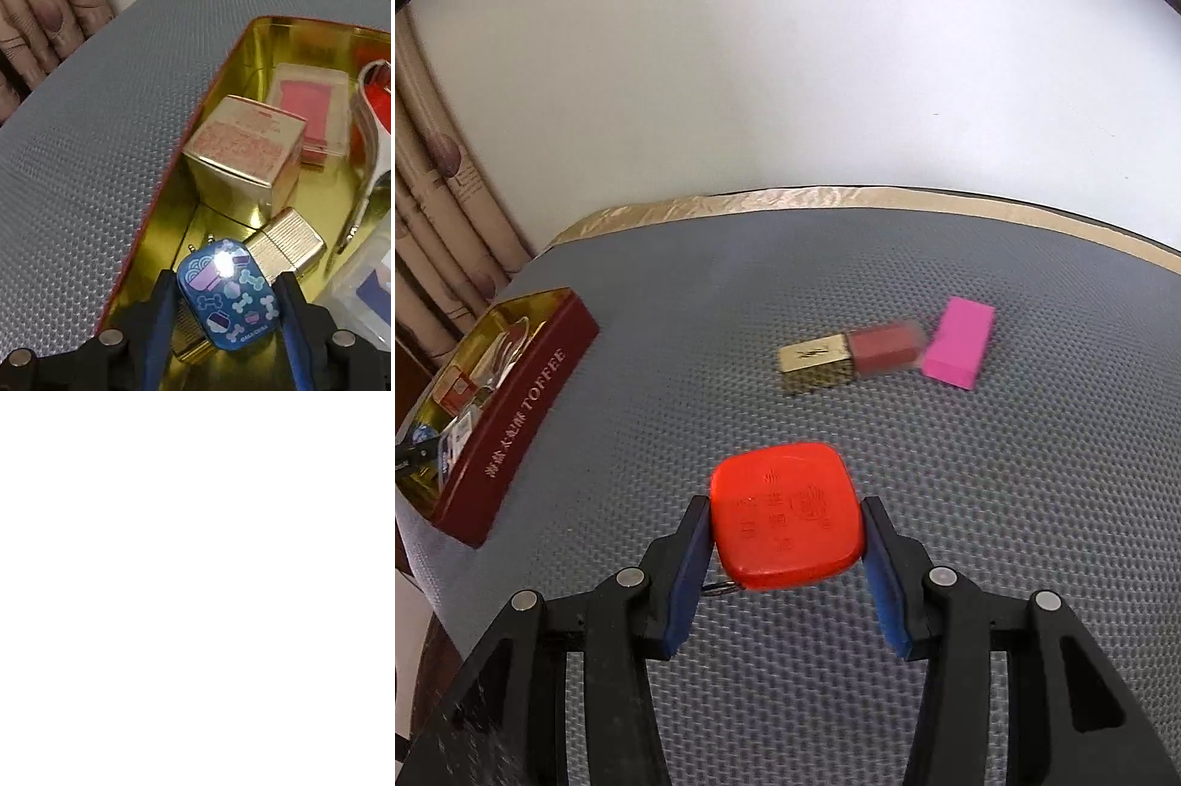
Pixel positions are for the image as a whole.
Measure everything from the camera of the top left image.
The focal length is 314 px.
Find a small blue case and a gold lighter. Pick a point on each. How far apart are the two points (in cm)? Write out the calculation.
Small blue case: at (228, 296), depth ≈ 10.5 cm
Gold lighter: at (286, 246), depth ≈ 13.9 cm
Gap in the image plane ≈ 2.9 cm
Depth gap = 13.9 - 10.5 = 3.4 cm
Straight-line distance = √(gap in the image plane² + depth gap²) = √(2.9² + 3.4²) = 4.5 cm
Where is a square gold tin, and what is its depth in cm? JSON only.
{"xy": [248, 155], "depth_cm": 14.2}
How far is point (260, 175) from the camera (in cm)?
13.6
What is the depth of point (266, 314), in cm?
10.5
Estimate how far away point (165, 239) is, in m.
0.149
